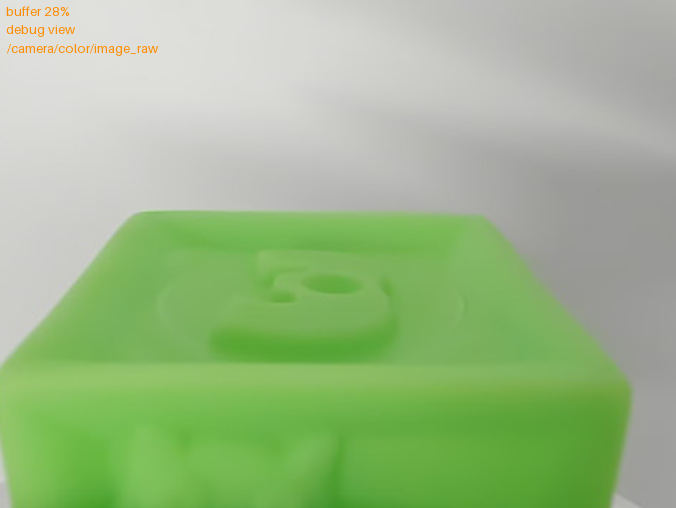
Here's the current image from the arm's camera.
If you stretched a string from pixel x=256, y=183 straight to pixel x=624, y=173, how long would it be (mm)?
roughly 121 millimeters
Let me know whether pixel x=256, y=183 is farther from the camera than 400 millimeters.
no
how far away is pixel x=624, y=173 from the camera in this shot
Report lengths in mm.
roughly 244 millimeters
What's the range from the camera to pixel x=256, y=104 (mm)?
roughly 237 millimeters
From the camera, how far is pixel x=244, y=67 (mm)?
roughly 234 millimeters
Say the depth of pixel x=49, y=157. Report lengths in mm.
roughly 242 millimeters
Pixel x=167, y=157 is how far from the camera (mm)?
roughly 242 millimeters
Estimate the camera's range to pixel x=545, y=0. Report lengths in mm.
roughly 228 millimeters
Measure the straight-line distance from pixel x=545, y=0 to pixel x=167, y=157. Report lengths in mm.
roughly 129 millimeters
